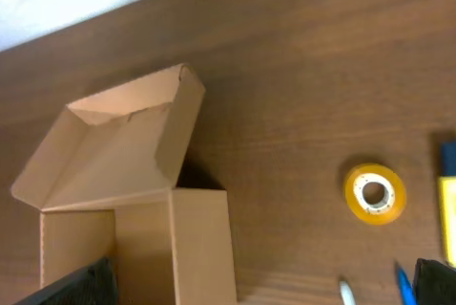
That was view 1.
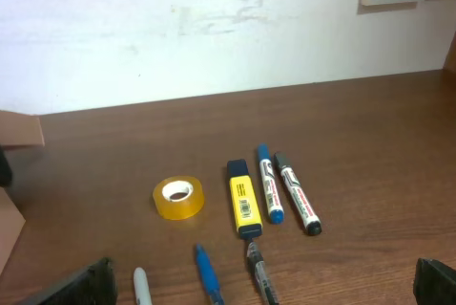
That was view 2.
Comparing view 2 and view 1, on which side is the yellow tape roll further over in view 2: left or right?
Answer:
left
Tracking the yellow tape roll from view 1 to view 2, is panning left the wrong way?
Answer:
no
